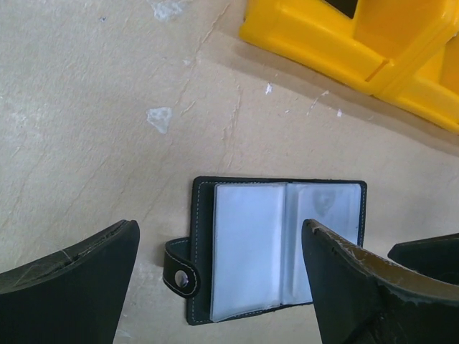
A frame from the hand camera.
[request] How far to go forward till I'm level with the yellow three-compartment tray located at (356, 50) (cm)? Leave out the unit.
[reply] 12.0
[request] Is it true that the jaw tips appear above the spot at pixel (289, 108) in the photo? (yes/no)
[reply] No.
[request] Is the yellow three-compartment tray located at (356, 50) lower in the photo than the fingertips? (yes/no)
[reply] No.
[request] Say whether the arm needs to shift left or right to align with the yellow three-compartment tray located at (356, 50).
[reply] right
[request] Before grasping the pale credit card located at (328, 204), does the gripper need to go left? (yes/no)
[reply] No.
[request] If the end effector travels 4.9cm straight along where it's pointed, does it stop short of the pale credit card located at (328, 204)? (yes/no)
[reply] Yes.
